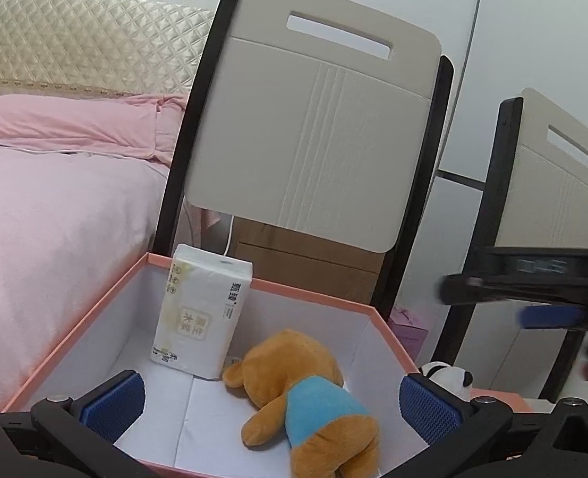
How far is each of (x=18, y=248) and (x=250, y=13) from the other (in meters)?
0.408

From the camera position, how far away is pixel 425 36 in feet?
1.655

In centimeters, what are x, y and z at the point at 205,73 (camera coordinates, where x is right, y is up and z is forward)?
(-10.9, 21.6, 47.2)

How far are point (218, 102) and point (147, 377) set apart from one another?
344 mm

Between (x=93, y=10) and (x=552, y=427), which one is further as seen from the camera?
(x=93, y=10)

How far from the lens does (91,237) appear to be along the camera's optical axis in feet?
1.151

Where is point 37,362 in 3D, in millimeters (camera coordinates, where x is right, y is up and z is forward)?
(-159, -73, 201)

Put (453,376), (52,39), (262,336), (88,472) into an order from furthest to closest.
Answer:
(52,39), (262,336), (453,376), (88,472)

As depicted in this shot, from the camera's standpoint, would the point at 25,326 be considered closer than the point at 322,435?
Yes

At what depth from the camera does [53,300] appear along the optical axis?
24.7 centimetres

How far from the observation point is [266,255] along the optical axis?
0.982m

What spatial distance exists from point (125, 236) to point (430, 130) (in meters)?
0.419

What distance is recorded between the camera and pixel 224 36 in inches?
18.48

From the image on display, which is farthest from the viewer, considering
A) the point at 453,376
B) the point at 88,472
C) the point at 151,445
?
the point at 453,376

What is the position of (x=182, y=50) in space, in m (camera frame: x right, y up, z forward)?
(-0.343, 0.613, 1.140)

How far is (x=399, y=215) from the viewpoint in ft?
1.748

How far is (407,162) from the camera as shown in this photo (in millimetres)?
523

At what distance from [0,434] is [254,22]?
0.529 meters

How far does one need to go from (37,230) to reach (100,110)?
696 millimetres

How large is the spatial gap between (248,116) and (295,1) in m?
0.182

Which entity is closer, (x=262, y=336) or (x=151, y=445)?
(x=151, y=445)

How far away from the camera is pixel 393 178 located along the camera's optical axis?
1.721ft

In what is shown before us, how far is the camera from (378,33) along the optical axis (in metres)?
0.496
